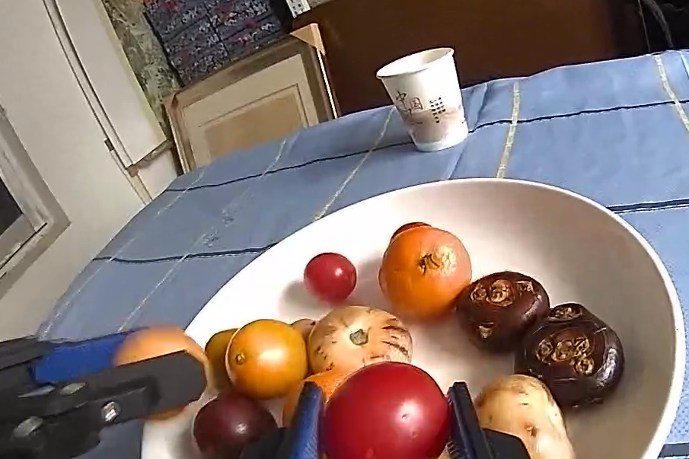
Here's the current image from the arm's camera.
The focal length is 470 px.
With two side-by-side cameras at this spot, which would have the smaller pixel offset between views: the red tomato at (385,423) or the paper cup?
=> The paper cup.
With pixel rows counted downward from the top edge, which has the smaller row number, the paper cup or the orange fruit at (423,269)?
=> The paper cup.
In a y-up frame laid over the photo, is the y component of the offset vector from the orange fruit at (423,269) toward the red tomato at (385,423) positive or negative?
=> Negative.
